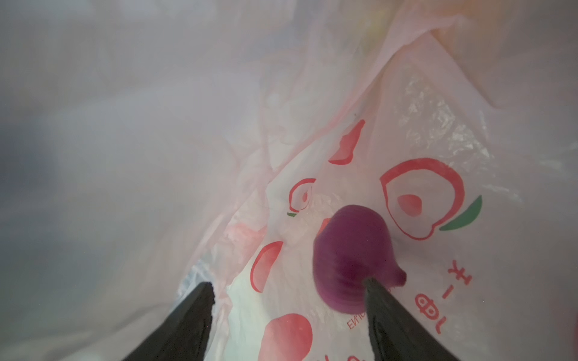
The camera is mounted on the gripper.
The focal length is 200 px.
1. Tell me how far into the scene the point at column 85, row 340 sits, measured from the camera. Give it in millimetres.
Depth: 220 mm.
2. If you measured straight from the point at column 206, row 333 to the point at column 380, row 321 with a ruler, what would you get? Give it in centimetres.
Roughly 7.2 cm in a straight line.
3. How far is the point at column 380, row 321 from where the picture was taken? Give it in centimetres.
The camera is 7.9 cm from the point at column 380, row 321.
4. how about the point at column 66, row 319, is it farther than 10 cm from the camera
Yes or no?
yes
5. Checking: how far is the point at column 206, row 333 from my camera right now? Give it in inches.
It's 3.4 in away.
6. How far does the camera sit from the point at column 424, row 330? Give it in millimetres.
I'd say 64 mm.
